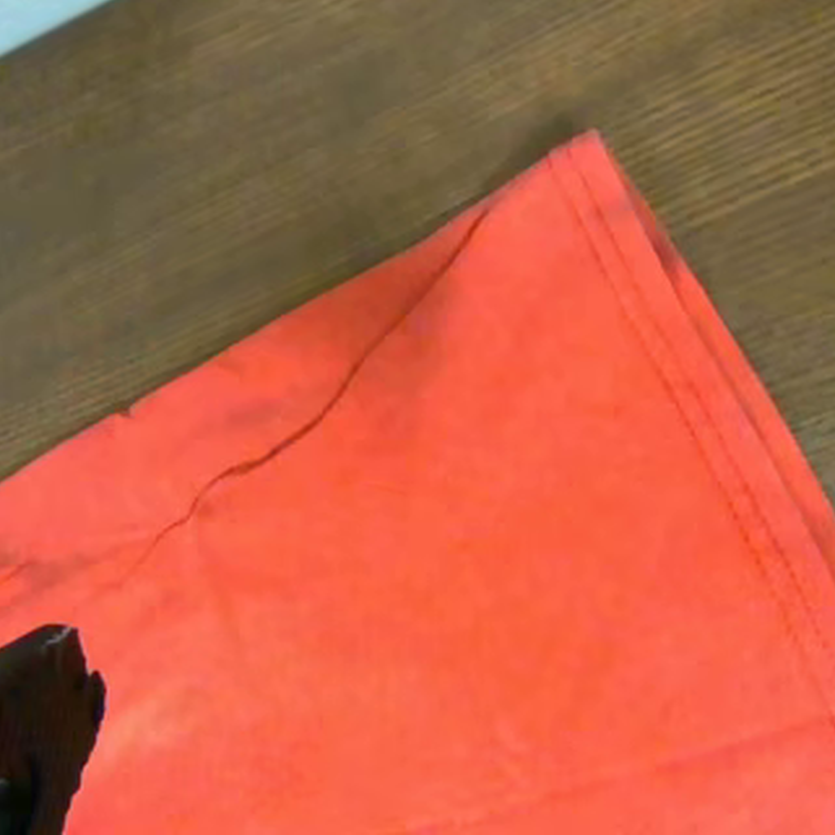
Question: State the distance between the gripper fingertips and the fabric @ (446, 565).
Answer: approximately 13.7 centimetres

